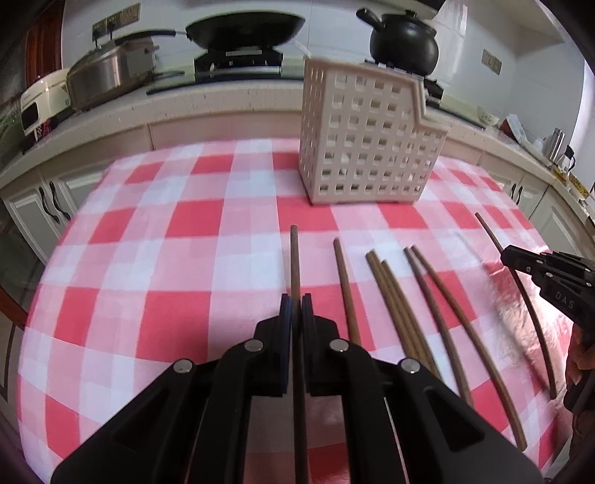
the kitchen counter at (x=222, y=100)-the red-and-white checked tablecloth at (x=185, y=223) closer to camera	red-and-white checked tablecloth
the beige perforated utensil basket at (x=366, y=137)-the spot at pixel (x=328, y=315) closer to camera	spot at pixel (x=328, y=315)
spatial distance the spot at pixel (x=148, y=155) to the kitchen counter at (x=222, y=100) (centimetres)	16.4
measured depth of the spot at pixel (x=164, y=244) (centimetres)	18.9
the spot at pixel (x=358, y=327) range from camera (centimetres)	15.1
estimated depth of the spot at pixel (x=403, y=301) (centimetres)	16.4
